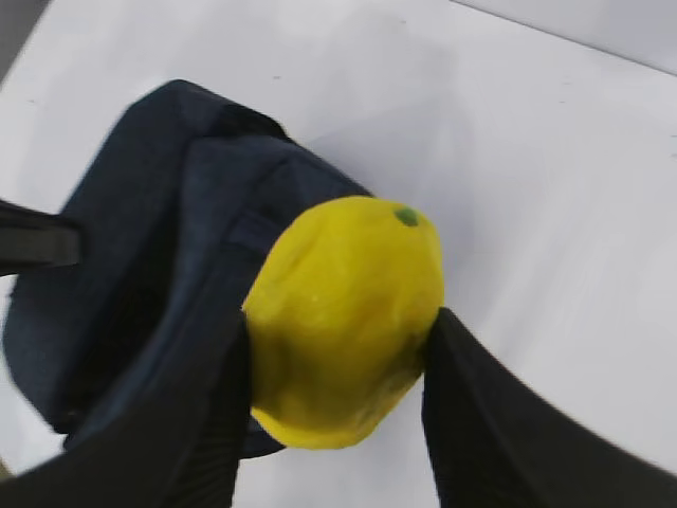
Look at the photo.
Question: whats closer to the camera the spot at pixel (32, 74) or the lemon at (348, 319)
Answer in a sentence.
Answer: The nearer to the camera, of the spot at pixel (32, 74) and the lemon at (348, 319), is the lemon at (348, 319).

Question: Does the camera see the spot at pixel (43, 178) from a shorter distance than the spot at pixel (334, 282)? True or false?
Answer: false

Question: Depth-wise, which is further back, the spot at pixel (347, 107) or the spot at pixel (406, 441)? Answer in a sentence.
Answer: Between the spot at pixel (347, 107) and the spot at pixel (406, 441), the object deeper in the scene is the spot at pixel (347, 107).

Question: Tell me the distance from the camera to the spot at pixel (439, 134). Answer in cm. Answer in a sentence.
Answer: From where the picture was taken, the spot at pixel (439, 134) is about 42.7 cm away.

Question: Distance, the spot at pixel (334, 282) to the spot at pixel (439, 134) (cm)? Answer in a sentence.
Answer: The spot at pixel (334, 282) and the spot at pixel (439, 134) are 33.9 cm apart.

